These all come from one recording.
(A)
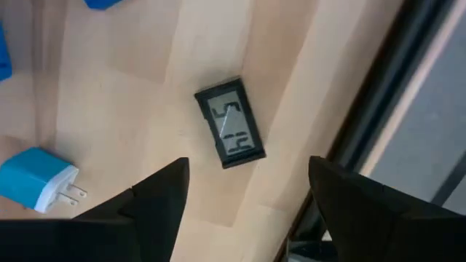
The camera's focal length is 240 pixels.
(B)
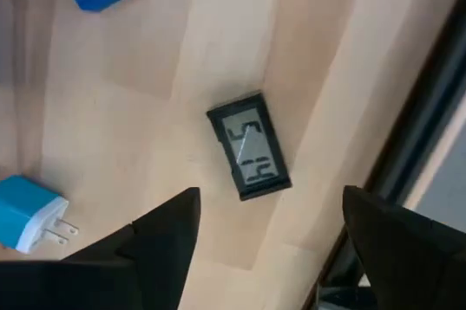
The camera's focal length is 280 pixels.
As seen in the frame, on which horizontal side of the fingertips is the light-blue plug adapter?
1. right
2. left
2
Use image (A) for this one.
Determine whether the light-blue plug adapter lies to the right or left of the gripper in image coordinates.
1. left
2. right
1
